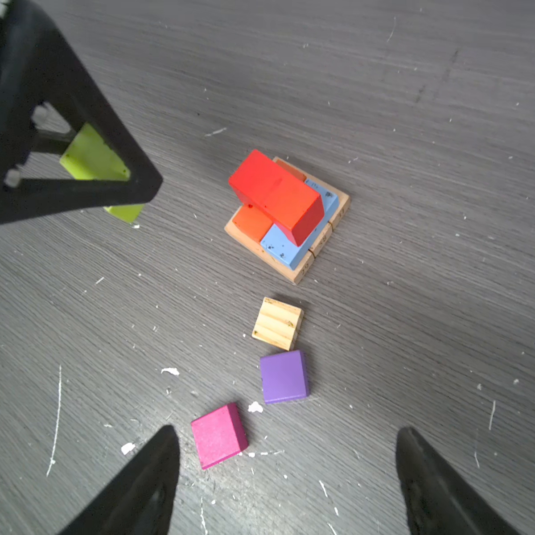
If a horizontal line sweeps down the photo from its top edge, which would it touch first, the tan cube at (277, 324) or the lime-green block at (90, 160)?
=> the lime-green block
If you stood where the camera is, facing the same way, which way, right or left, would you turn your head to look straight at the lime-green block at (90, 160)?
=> left
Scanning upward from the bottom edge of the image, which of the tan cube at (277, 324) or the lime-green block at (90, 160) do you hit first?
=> the tan cube
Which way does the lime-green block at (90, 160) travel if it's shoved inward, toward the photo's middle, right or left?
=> right
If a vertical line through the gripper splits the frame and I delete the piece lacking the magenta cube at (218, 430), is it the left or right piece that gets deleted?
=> right
